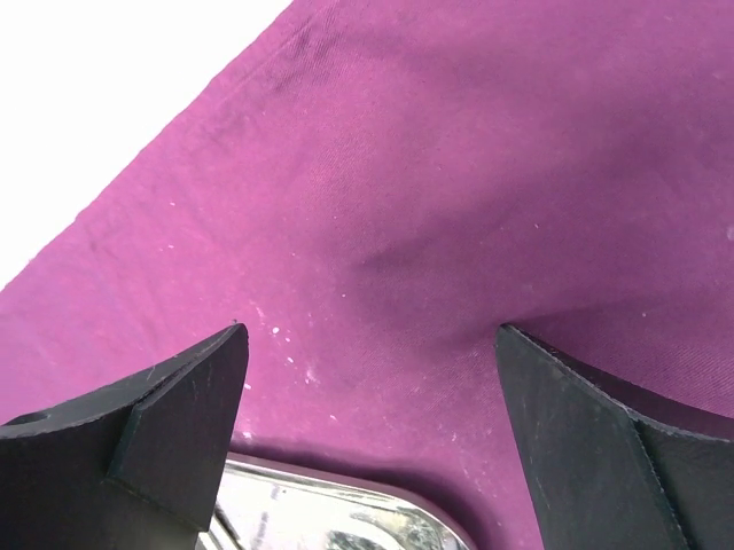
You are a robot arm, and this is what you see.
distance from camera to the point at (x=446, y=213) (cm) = 14
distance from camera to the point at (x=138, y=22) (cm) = 18
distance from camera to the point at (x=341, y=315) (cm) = 18
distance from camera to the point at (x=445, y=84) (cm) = 13
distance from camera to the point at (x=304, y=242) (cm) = 17
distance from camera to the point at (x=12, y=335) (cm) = 31
